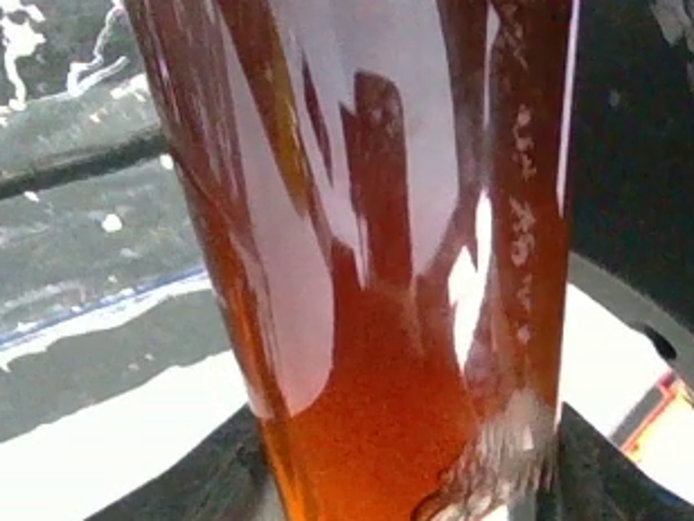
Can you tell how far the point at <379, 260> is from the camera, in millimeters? 100 millimeters
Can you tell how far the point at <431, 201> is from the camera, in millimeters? 99 millimeters
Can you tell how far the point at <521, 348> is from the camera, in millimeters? 109 millimeters
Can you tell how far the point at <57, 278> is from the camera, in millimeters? 362 millimeters
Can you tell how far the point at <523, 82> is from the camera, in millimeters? 99 millimeters
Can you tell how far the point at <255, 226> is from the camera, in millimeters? 100 millimeters
